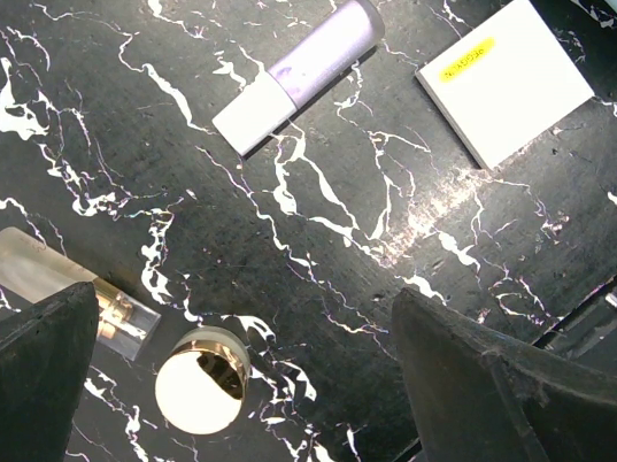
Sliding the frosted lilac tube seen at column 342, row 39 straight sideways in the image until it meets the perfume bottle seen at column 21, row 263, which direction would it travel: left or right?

Left.

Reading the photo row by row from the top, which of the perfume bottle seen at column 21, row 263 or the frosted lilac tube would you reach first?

The frosted lilac tube.

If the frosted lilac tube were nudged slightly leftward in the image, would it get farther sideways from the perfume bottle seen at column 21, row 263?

No.

